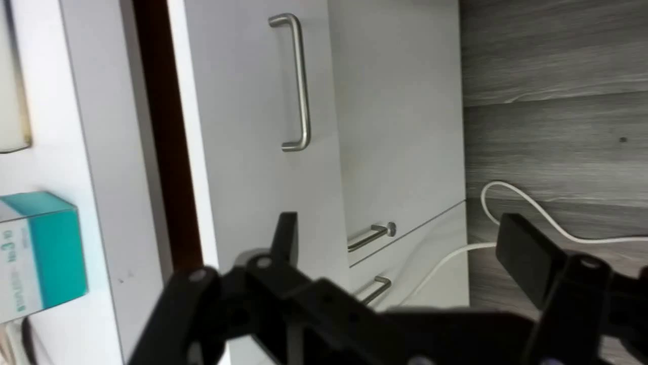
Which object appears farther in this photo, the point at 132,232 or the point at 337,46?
the point at 337,46

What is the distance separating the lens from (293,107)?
326 mm

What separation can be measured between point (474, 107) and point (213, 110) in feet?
2.48

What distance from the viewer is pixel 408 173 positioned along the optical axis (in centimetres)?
63.8

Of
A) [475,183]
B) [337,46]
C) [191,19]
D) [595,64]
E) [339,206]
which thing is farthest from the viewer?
[475,183]

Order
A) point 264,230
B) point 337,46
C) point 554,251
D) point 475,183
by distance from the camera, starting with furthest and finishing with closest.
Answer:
point 475,183 > point 337,46 > point 264,230 > point 554,251

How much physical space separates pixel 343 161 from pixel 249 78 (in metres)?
0.21

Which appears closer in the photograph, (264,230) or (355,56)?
(264,230)

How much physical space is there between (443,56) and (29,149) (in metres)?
0.74

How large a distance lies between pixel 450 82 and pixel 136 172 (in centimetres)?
71.1

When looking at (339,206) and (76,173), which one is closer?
(76,173)

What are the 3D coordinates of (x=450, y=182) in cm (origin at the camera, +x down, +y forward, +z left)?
(-0.4, 82.0, -27.1)

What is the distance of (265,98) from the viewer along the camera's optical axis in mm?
300

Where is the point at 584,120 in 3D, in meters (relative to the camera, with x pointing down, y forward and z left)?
(-0.129, 0.759, -0.525)

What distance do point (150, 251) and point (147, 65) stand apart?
14.8cm

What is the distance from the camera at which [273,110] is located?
0.31m

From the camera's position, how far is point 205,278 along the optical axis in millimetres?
106

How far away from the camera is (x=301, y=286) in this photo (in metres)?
0.10

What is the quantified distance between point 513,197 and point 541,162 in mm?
97

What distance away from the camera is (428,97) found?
2.362ft

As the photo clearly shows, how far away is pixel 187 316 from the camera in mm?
91

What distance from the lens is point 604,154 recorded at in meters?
0.75

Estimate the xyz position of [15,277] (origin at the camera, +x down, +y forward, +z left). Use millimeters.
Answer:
(61, 242, 203)
